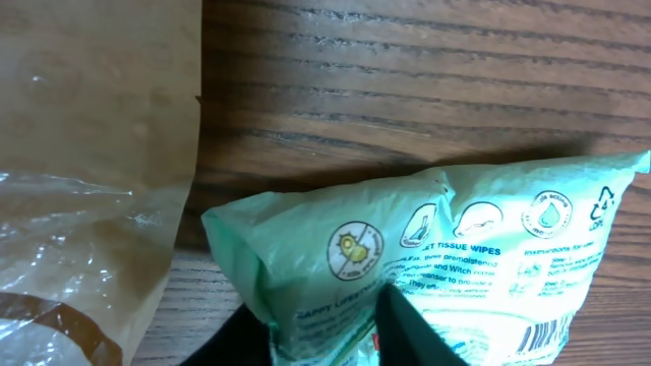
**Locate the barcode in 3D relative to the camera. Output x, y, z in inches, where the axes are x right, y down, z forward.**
2.8, 1.9, 4.1

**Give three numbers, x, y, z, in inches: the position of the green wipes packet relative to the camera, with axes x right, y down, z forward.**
1.6, 0.5, 3.3

